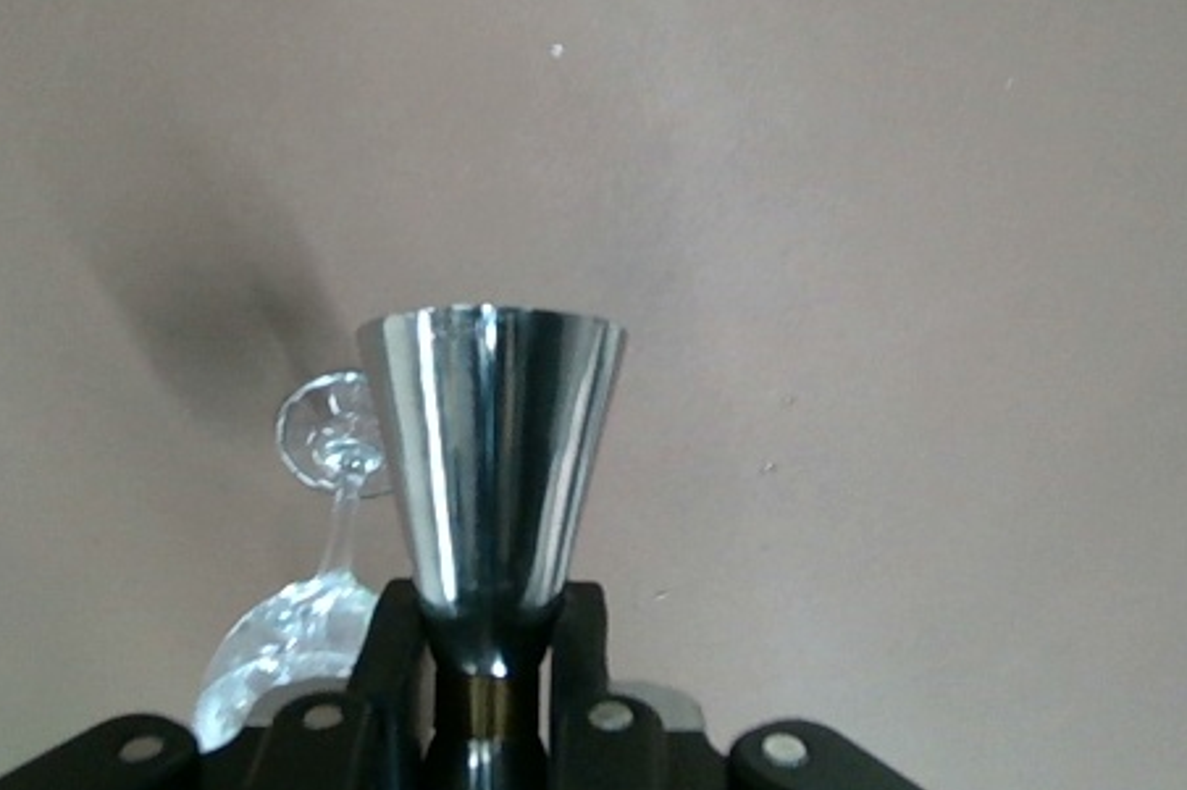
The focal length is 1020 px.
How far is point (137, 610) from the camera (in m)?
0.50
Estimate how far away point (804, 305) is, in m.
0.42
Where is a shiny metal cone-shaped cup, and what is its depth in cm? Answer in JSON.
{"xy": [489, 392], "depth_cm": 13.4}
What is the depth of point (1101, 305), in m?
0.43
